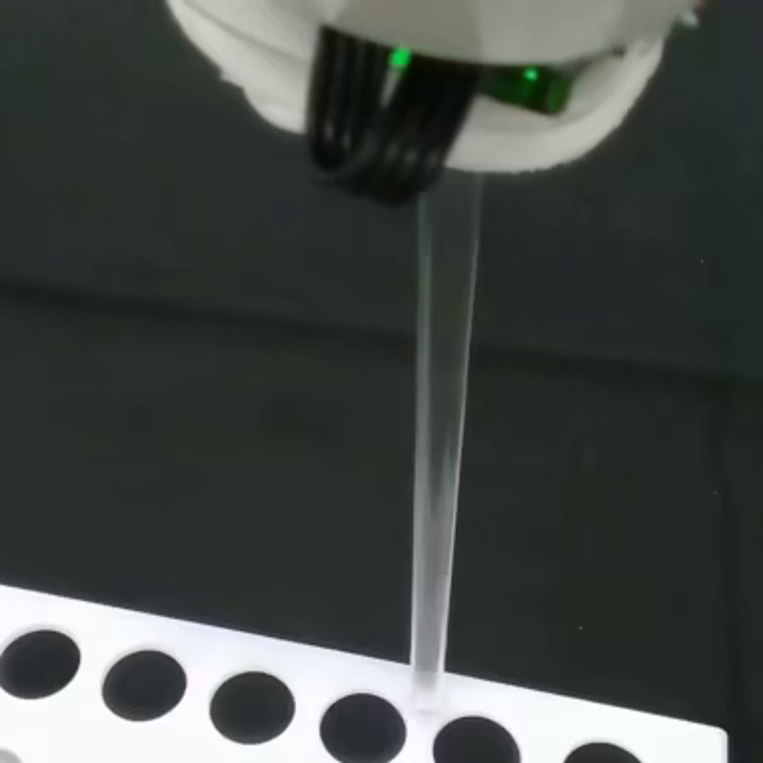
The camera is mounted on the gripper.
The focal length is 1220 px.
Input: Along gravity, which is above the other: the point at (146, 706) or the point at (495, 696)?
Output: the point at (495, 696)
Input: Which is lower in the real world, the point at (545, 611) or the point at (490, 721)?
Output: the point at (545, 611)
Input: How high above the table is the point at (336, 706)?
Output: 0.076m
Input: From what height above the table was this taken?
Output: 0.366m
